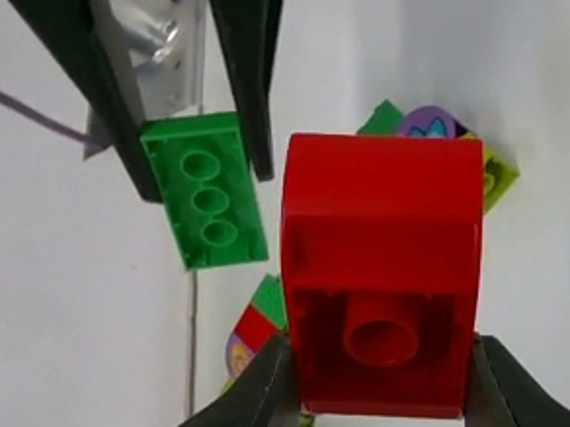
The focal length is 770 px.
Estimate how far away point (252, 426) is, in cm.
9.8
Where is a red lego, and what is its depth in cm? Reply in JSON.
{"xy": [381, 215], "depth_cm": 12.1}
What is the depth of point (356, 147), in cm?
12.6
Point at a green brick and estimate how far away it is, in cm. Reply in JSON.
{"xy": [196, 153], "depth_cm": 24.1}
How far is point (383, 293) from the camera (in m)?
0.131
